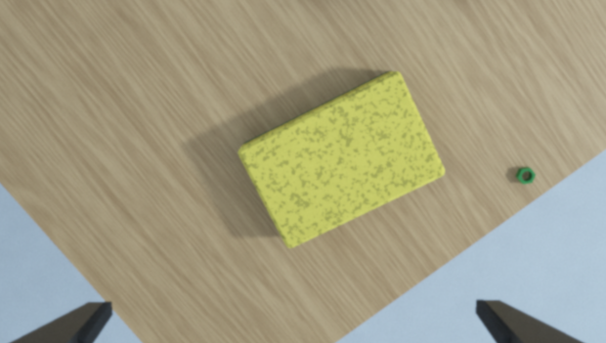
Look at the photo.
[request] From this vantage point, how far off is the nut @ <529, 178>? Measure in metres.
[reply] 0.365
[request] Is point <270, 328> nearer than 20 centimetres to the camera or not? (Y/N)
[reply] N
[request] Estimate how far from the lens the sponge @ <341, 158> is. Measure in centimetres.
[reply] 33.7
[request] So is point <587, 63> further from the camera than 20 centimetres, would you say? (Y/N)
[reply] Y
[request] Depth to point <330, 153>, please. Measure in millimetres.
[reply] 336
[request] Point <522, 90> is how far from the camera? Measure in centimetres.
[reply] 35.7
